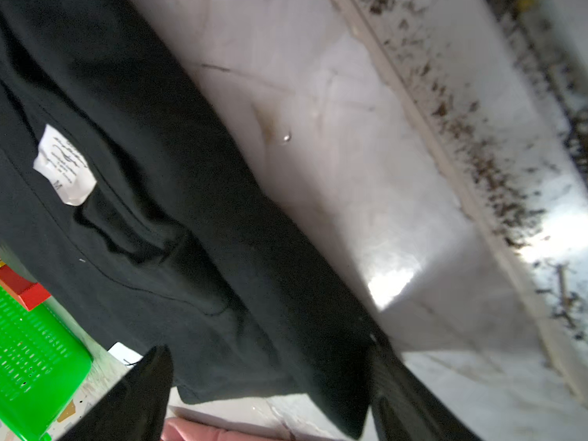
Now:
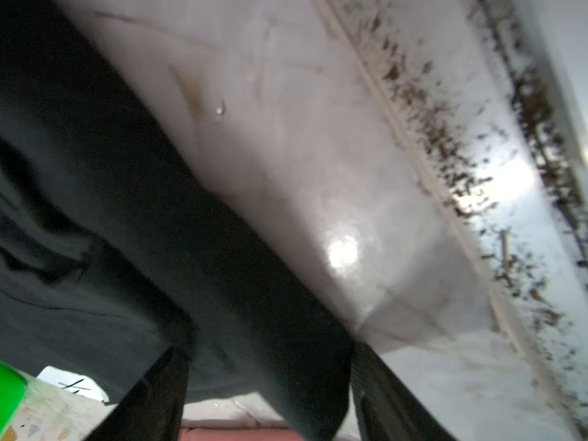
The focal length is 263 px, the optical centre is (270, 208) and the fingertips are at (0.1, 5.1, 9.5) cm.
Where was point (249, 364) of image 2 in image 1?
[290, 358]
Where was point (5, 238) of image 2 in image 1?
[110, 225]
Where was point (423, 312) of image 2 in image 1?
[467, 337]
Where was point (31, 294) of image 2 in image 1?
[120, 275]
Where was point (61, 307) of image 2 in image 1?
[140, 288]
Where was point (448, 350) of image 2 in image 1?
[495, 382]
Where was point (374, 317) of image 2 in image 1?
[414, 335]
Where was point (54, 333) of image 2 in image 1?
[130, 311]
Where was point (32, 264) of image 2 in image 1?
[126, 249]
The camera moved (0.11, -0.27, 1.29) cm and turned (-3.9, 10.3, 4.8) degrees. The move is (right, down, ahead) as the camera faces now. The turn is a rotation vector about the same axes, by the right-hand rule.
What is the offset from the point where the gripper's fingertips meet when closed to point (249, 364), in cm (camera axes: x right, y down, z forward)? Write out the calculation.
In image 1: (290, 358)
Lens distortion: small
With the camera's turn undone = (290, 358) rotated by (3.9, -10.3, -4.8) degrees = (254, 335)
Parallax in y = 335 - 364 = -29 px
Pixels from centre = 335 - 208 = 127 px
Depth = (focal length * move down - pixels from centre * move ahead) / parallax = (263 * (-0.27) - 127 * 1.29) / (-29) = (-71.01 - 163.83) / (-29) = -234.84 / (-29) = 8.1 cm
Right of the camera ≈ -0.6 cm
Down from the camera ≈ 4.5 cm
From the fingertips = (right, down, depth) - fingertips = (-0.6, 4.5, 8.1) - (0.1, 5.1, 9.5) = (-0.7, -0.6, -1.4) cm
Would the fingertips close on that exact spot? maybe
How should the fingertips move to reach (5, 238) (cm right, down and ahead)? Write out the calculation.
In image 1: (110, 225)
Lens distortion: small
With the camera's turn undone = (110, 225) rotated by (3.9, -10.3, -4.8) degrees = (39, 225)
Parallax in x = 39 - 5 = 34 px
Pixels from centre = 39 - 270 = -231 px
Depth = (focal length * move right - pixels from centre * move ahead) / parallax = (263 * 0.11 - (-231) * 1.29) / 34 = (28.93 - (-297.99)) / 34 = 326.92 / 34 = 9.6 cm
Right of the camera = (x - centre x) * depth / focal length = (5 - 270) * 9.6 / 263 = -9.7 cm
Down from the camera = (y - centre y) * depth / focal length = (238 - 208) * 9.6 / 263 = 1.1 cm
From the fingertips = (right, down, depth) - fingertips = (-9.7, 1.1, 9.6) - (0.1, 5.1, 9.5) = (-9.8, -4.0, 0.1) cm
Would the fingertips close on that exact spot? no
